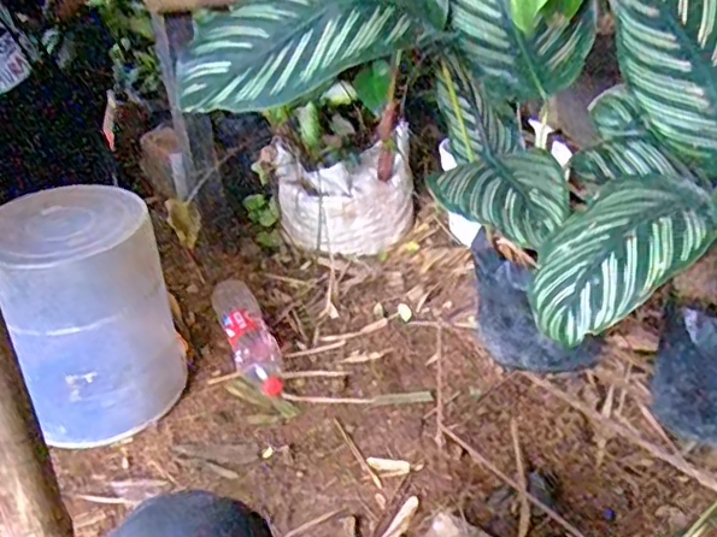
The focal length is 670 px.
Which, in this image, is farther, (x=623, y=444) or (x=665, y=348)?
(x=623, y=444)

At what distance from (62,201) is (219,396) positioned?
1.417ft

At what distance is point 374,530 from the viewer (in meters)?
0.958

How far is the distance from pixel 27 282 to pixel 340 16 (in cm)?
64.9

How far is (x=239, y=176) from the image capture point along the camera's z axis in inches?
59.13

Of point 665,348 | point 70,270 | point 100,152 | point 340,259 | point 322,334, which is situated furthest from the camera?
point 100,152

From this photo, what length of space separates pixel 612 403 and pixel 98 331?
824 mm

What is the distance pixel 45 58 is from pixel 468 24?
1.173 metres

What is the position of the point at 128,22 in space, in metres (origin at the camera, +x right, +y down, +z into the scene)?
(-0.696, -0.745, 2.021)

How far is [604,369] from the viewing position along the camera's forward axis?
3.731ft

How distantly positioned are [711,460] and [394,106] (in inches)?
37.35

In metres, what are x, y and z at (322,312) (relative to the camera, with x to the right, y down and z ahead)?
(-0.075, 0.091, 1.399)

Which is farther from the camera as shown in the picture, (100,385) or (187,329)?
(187,329)

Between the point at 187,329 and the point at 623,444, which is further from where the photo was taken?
the point at 187,329

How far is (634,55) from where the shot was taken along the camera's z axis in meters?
0.584

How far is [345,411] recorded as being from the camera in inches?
46.33

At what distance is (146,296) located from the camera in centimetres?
104.9

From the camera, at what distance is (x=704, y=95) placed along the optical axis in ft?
1.910

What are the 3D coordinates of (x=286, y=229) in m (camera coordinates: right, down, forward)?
(-0.176, -0.095, 1.632)

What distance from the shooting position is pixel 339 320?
138.5 centimetres

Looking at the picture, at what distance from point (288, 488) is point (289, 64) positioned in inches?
26.97

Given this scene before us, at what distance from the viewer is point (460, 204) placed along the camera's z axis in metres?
0.633

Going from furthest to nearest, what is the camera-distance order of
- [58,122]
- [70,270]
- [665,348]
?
[58,122] > [70,270] > [665,348]
